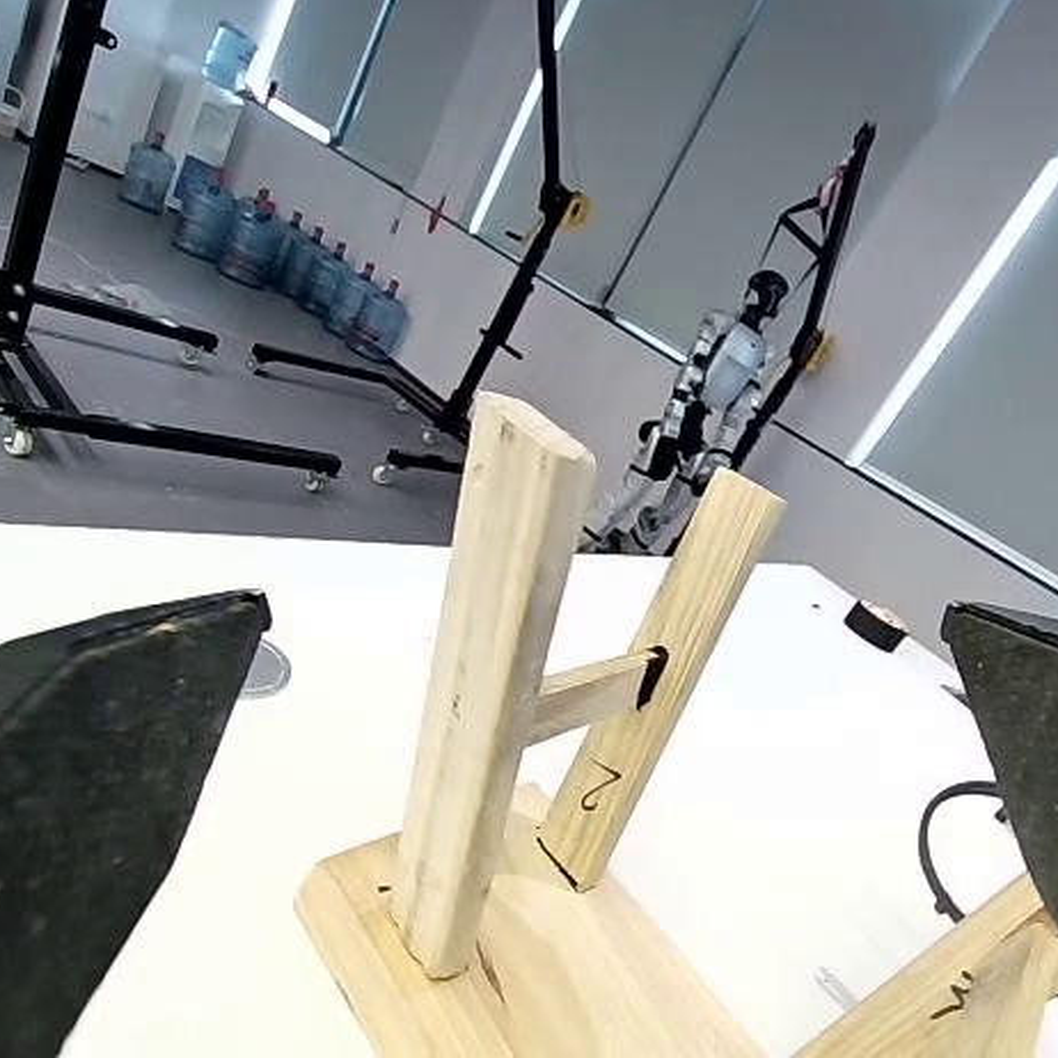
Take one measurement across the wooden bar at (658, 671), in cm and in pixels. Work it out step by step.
Real size ≈ 21.6 cm
Edge pixels: (561, 869), (752, 484)
Apparent size = √((752 − 561)² + (869 − 484)²) = 430 px
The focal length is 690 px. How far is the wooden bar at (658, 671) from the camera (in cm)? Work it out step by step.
Distance from the camera = focal length × real size / apparent size = 690 × 21.6 / 430 = 34.7 cm
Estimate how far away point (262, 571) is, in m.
0.482
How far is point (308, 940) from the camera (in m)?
0.286
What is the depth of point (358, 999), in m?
0.259
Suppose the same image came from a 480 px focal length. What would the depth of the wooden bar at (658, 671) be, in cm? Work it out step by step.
Distance from the camera = focal length × real size / apparent size = 480 × 21.6 / 430 = 24.1 cm
